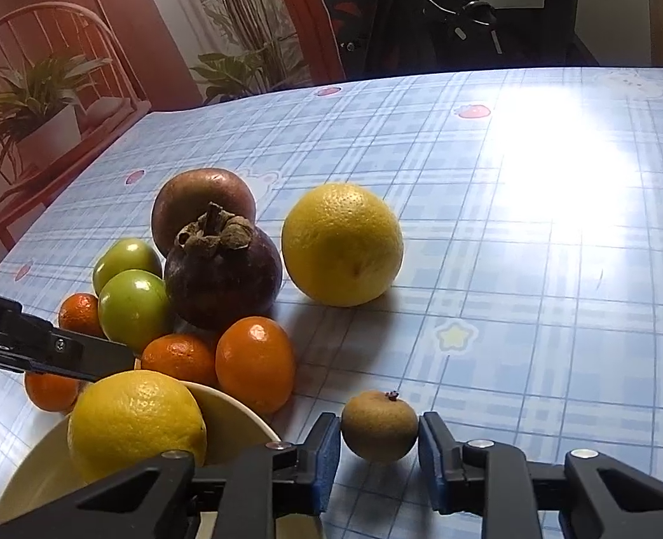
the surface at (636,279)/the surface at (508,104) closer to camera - The surface at (636,279)
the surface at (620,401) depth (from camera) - 14.6 centimetres
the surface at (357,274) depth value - 19.7 centimetres
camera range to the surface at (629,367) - 15.4 centimetres
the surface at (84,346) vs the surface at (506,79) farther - The surface at (506,79)
